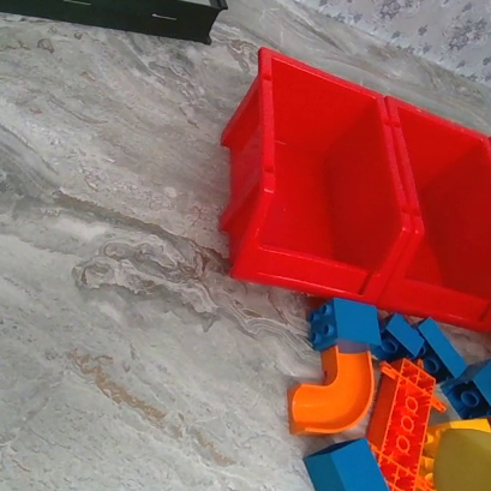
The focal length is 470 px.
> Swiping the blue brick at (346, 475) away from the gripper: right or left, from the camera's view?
right
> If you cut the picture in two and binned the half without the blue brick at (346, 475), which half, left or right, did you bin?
left
